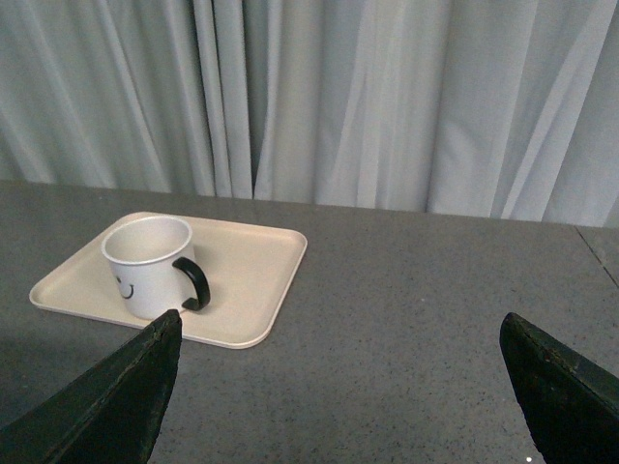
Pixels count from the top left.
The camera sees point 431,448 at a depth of 31.3 centimetres.
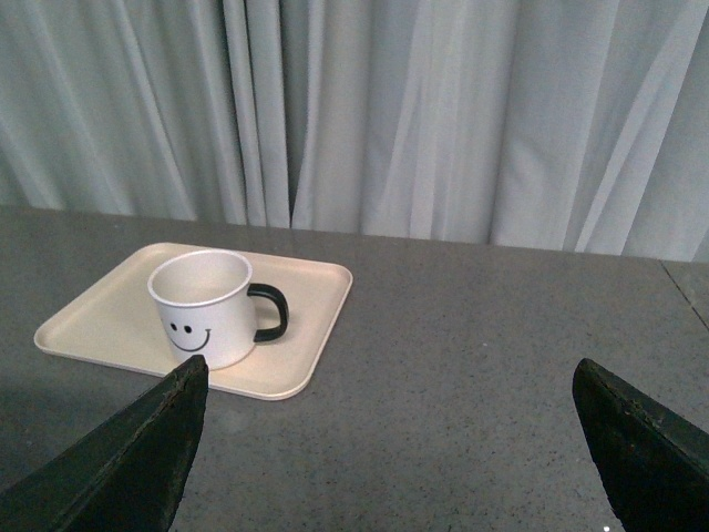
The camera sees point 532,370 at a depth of 43.2 centimetres.
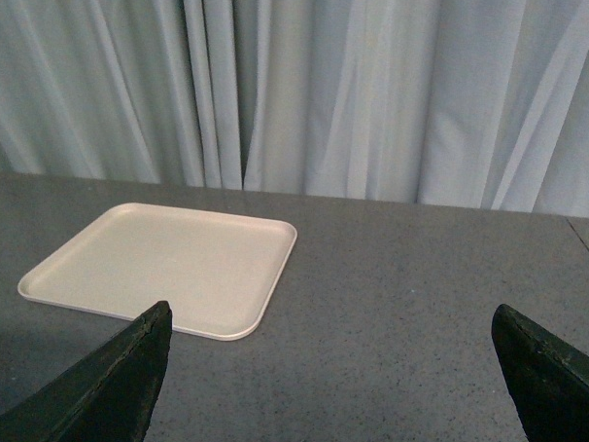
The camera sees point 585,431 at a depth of 6.9 centimetres.
